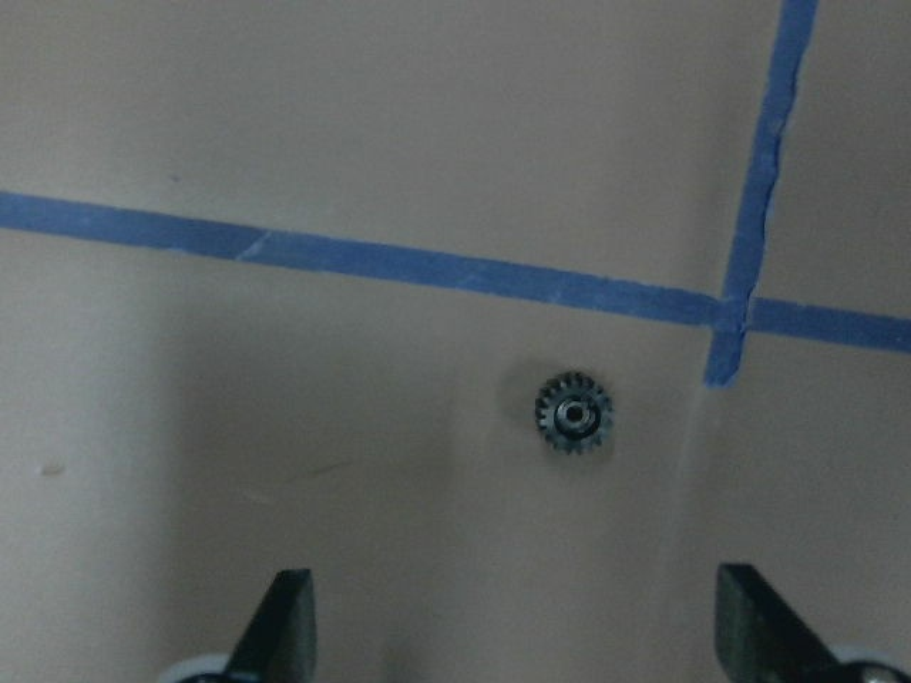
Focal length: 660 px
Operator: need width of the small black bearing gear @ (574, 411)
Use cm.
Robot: 2.2 cm
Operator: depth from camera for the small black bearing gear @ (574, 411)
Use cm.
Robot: 19.4 cm
